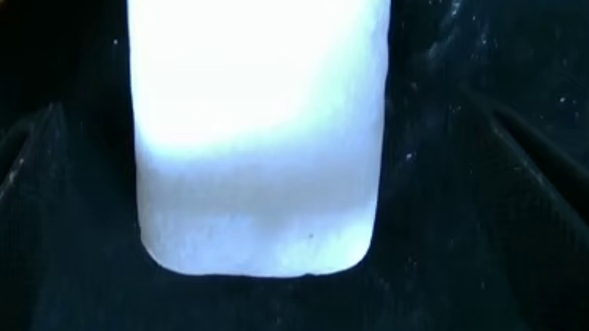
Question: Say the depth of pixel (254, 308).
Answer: 15.9 centimetres

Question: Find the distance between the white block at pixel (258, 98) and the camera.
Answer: 11.6 centimetres

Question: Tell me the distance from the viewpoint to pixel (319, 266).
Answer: 13.3 centimetres

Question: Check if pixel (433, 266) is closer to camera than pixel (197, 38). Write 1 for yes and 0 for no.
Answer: 0

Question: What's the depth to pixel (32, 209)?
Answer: 9.2 centimetres

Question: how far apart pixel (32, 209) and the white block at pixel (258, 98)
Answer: 5.3 centimetres

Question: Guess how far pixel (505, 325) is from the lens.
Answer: 17.1 centimetres

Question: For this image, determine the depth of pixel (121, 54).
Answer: 12.9 centimetres

